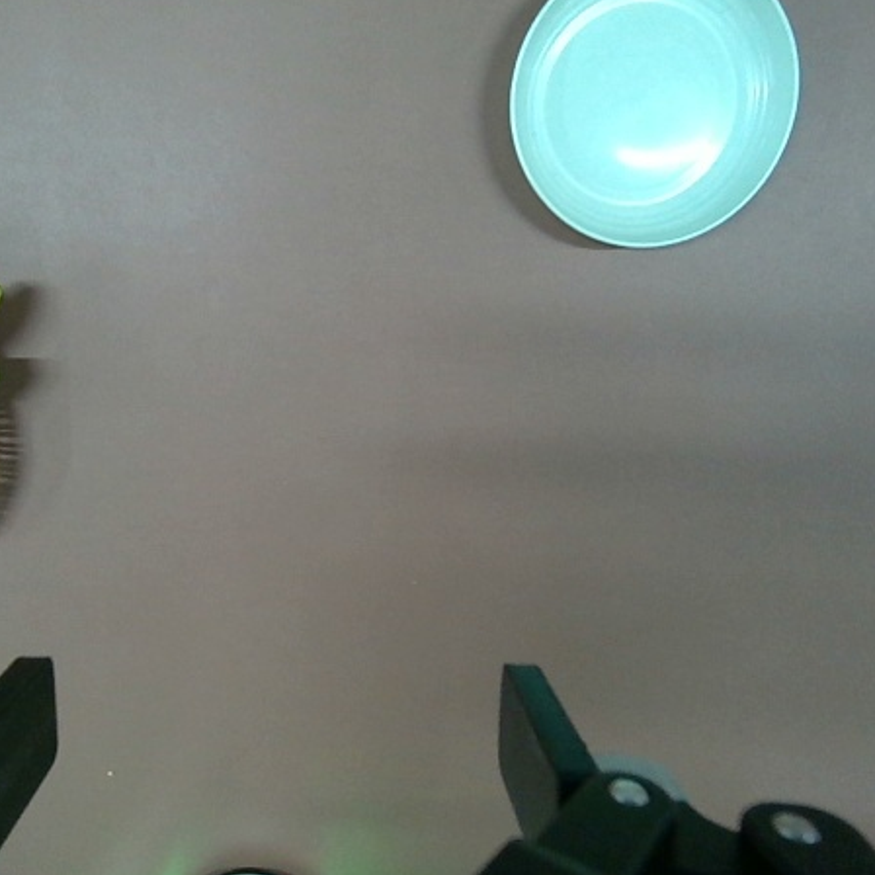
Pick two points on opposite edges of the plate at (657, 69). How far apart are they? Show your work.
Physical span ≈ 19.7 cm
Edge pixels: (510, 95), (797, 95)
Span in the image = 797 - 510 = 287 px
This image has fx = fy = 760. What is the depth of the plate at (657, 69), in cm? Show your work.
Distance from the camera = focal length × physical span / span in the image = 760 × 19.7 / 287 = 52.2 cm
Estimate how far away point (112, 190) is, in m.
0.555
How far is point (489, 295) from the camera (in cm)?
57.2
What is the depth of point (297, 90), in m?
0.539
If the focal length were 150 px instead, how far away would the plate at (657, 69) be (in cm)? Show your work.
Distance from the camera = focal length × physical span / span in the image = 150 × 19.7 / 287 = 10.3 cm
